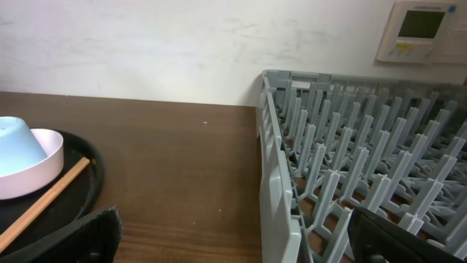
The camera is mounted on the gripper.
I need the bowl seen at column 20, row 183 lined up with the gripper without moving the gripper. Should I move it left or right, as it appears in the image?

right

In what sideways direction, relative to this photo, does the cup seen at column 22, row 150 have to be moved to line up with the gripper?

right

